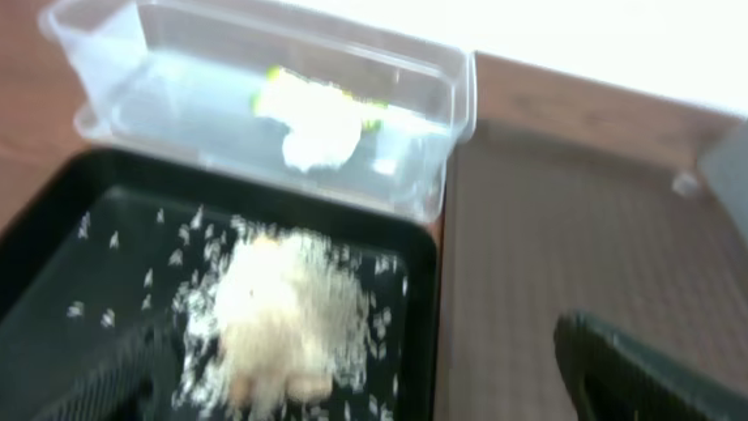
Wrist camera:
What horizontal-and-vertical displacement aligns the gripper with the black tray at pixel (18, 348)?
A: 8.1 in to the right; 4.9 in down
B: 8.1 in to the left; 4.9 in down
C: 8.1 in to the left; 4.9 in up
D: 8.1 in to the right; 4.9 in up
B
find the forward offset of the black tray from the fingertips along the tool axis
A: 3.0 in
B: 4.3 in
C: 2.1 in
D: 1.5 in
B
